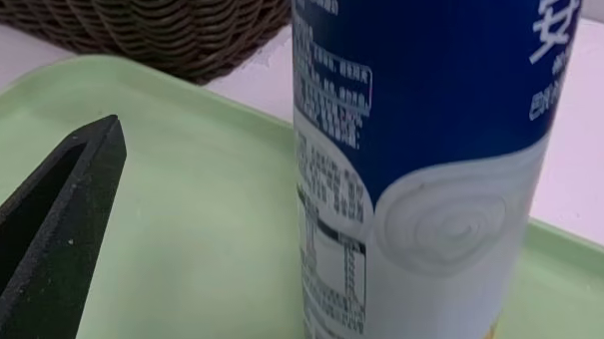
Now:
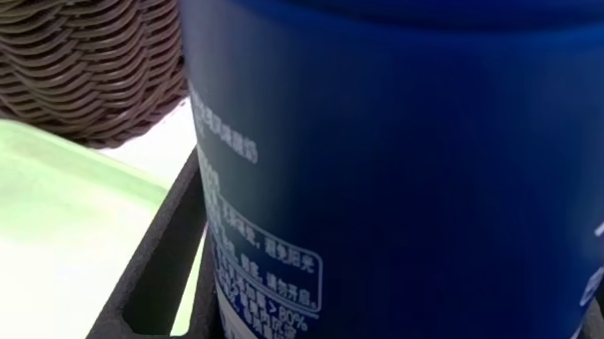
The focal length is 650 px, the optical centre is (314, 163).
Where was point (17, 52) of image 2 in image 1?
out of view
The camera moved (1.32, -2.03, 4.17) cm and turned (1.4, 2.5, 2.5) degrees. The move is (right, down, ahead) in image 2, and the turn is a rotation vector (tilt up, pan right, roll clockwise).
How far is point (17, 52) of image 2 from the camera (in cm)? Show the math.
Match in image 1: out of view, so can't triangulate
Depth by eye ≈ 20.4 cm
